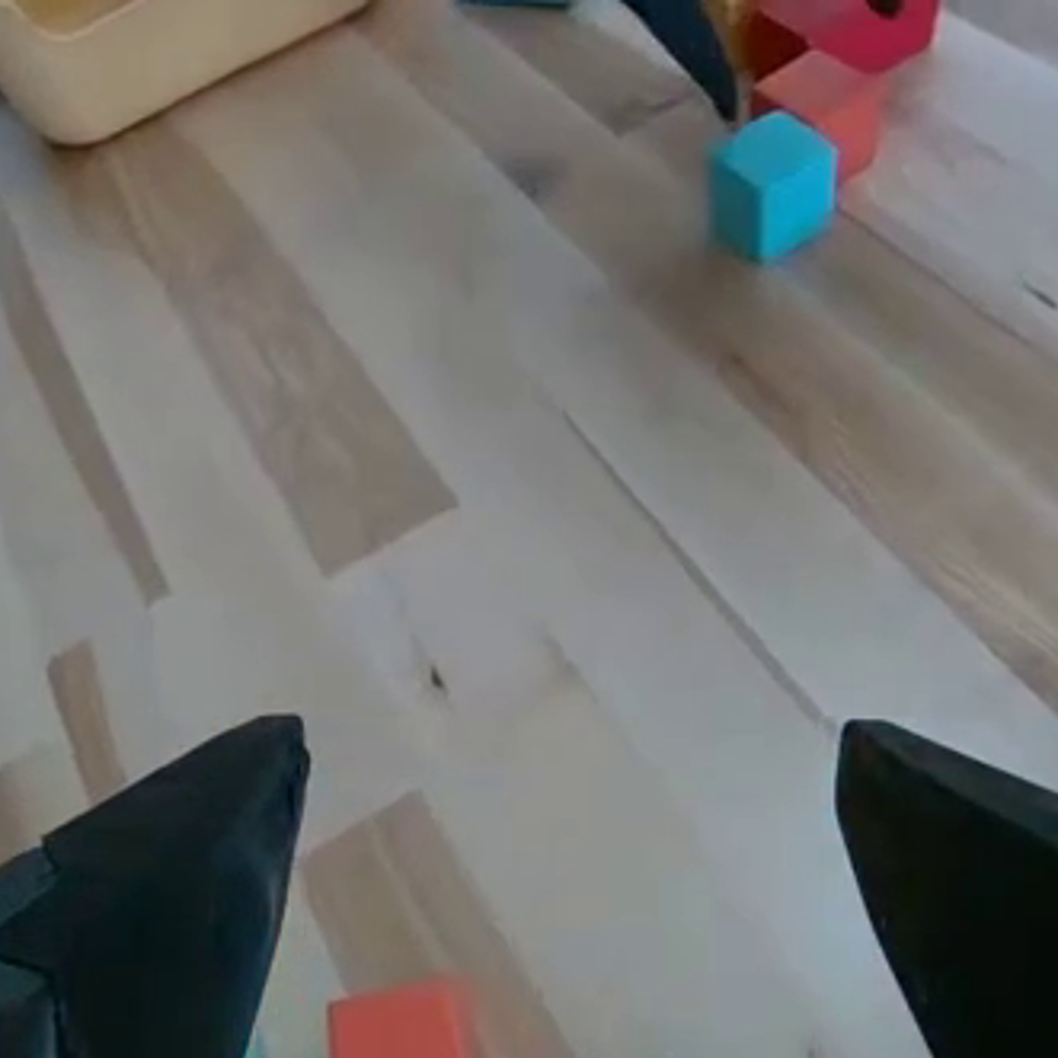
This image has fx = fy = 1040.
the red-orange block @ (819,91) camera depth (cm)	34.7
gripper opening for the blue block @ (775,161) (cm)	4.0
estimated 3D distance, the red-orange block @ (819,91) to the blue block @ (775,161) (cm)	4.4
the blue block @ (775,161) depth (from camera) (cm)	32.7
